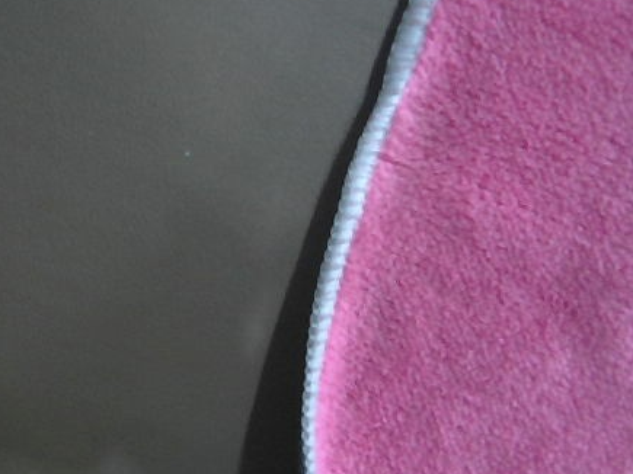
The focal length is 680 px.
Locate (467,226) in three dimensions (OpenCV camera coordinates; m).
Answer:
(0.038, -0.003, 0.172)

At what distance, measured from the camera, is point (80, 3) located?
0.153 meters

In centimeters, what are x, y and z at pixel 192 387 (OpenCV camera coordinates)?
(-3.1, 3.7, 16.7)

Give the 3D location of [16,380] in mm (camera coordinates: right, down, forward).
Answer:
(-72, 35, 160)

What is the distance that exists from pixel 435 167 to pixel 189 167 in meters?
0.060

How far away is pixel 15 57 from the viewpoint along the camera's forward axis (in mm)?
152

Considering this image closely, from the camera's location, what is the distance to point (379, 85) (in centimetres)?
16.7

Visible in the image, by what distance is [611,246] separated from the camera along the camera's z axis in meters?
0.179

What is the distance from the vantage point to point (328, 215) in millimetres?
168

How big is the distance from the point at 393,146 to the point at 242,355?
64 millimetres

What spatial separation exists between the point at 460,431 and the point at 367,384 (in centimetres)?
2.7

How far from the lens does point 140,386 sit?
16.5cm

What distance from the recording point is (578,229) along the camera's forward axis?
17.7 centimetres

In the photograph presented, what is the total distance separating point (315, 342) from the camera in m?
0.169

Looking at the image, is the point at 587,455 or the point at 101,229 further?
the point at 587,455

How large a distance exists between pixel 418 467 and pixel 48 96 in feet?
0.425

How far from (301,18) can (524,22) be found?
5.5 centimetres

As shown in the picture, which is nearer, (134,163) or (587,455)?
(134,163)

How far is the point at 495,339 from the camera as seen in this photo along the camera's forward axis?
6.96 inches

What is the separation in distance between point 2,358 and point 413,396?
0.102m
